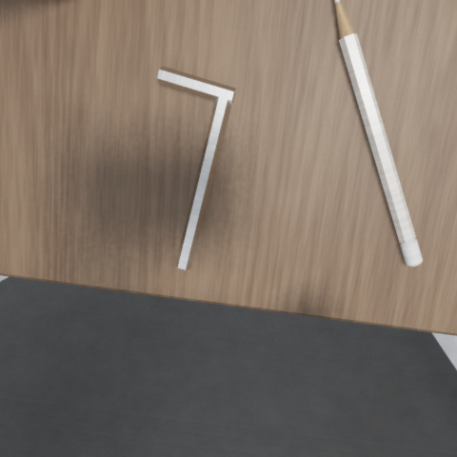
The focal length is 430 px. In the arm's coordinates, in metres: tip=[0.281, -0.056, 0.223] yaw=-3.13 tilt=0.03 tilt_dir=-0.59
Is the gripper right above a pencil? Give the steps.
Pencil: pixel (377, 137)
Spot straight below the gripper: (268, 253)
Offset right in the picture ≈ 0.048 m
Offset up in the picture ≈ 0.053 m
Picture right, in the arm's axes = (cos(yaw), sin(yaw)) = (cos(-3.13), sin(-3.13)) = (-1.000, -0.012)
Picture up, in the arm's axes = (-sin(yaw), cos(yaw)) = (0.012, -1.000)
Move = offset right × picture right + offset up × picture up = 0.048 × (-1.000, -0.012) + 0.053 × (0.012, -1.000) = (-0.047, -0.054) m
Goal = tip + move = (0.281, -0.056) + (-0.047, -0.054) = (0.234, -0.110) m
Distance to move = √((-0.047)² + (-0.054)²) = 0.072 m
Lined up (within 0.02 m)? 0.072 ≥ 0.02, so no
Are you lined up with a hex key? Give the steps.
Hex key: pixel (208, 154)
Spot straight below the gripper: (268, 253)
Offset right in the picture ≈ -0.025 m
Offset up in the picture ≈ 0.047 m
Picture right, in the arm's axes = (cos(yaw), sin(yaw)) = (cos(-3.13), sin(-3.13)) = (-1.000, -0.012)
Picture up, in the arm's axes = (-sin(yaw), cos(yaw)) = (0.012, -1.000)
Move = offset right × picture right + offset up × picture up = -0.025 × (-1.000, -0.012) + 0.047 × (0.012, -1.000) = (0.026, -0.047) m
Goal = tip + move = (0.281, -0.056) + (0.026, -0.047) = (0.307, -0.103) m
Distance to move = √(0.026² + (-0.047)²) = 0.054 m
Lined up (within 0.02 m)? 0.054 ≥ 0.02, so no
